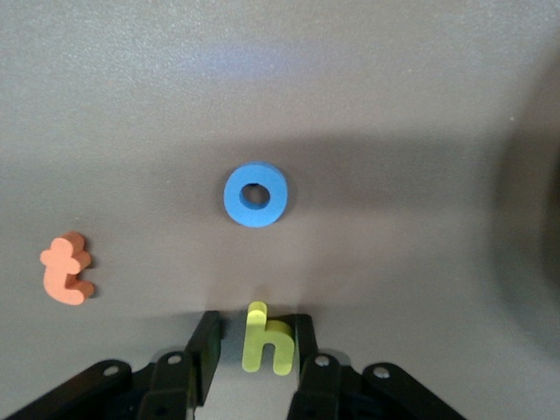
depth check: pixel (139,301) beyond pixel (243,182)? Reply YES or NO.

YES

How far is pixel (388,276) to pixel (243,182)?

I'd say 0.075 metres.

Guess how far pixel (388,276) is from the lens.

About 0.148 metres.

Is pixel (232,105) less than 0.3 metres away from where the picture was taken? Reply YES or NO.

YES

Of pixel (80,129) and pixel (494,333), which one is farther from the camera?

It's pixel (494,333).

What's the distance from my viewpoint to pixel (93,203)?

About 0.140 metres.

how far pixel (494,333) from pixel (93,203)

Straight line: 0.188 metres.

